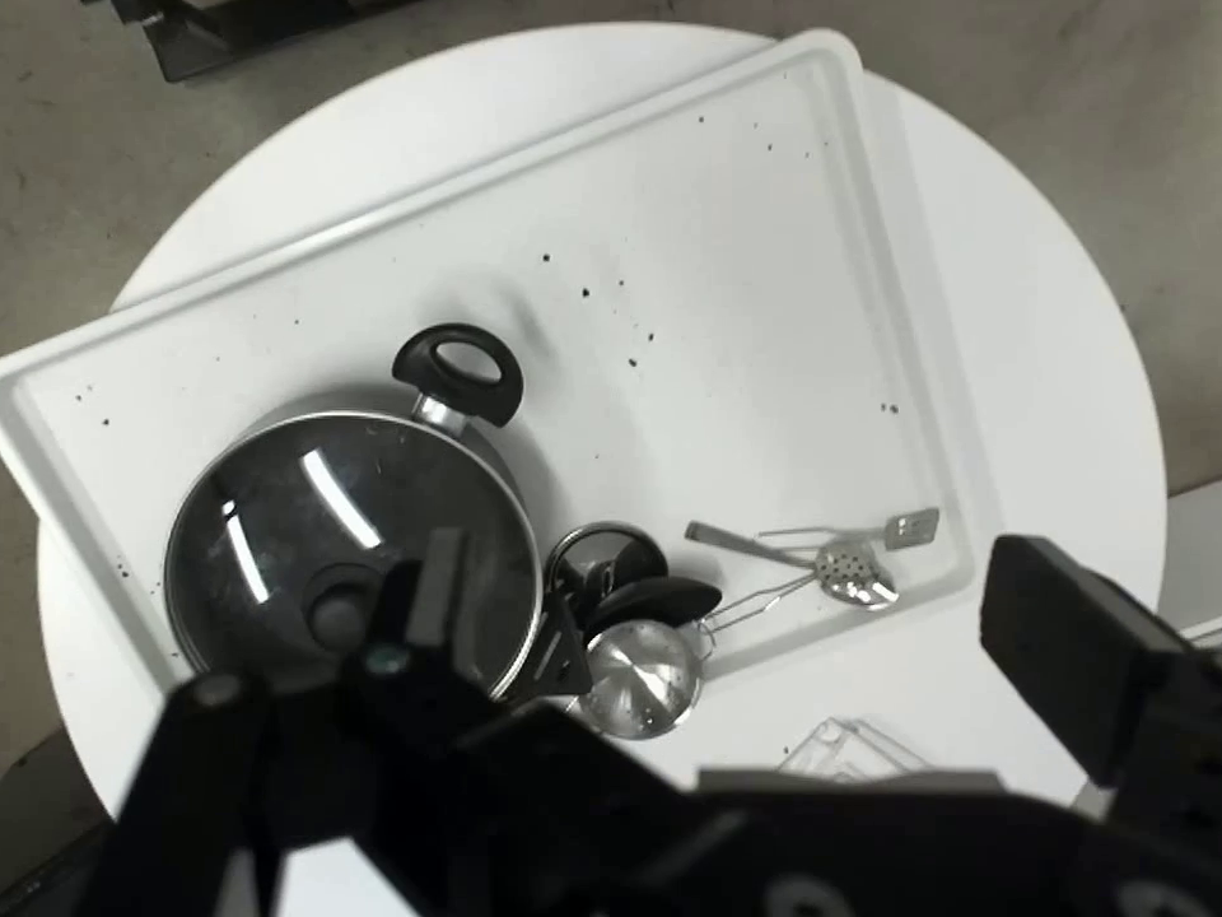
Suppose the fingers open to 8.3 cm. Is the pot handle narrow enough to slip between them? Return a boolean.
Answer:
true
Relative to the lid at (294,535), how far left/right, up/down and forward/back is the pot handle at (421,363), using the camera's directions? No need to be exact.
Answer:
10 cm to the right, 11 cm up and 7 cm back
